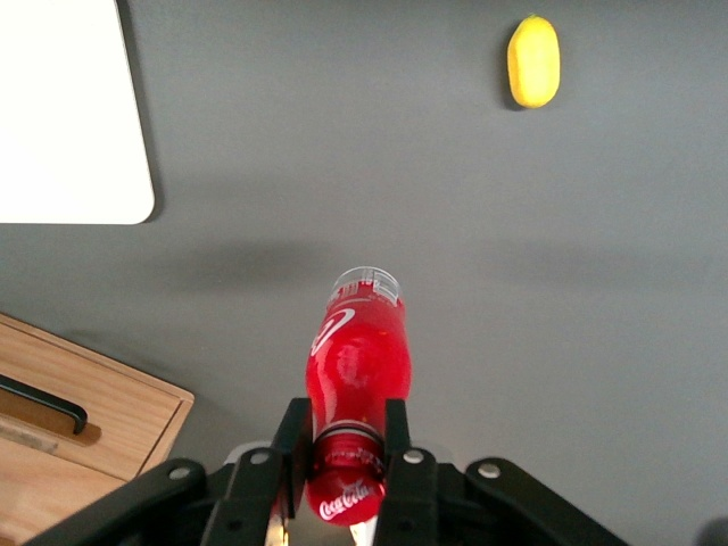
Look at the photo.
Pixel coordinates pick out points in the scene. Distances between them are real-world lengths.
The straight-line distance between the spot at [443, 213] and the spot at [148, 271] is 38 cm.
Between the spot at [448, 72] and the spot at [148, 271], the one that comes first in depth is the spot at [448, 72].
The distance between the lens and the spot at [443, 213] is 54 cm.
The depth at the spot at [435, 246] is 56 cm.
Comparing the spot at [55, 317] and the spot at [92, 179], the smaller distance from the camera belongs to the spot at [92, 179].
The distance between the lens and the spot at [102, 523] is 8 cm.
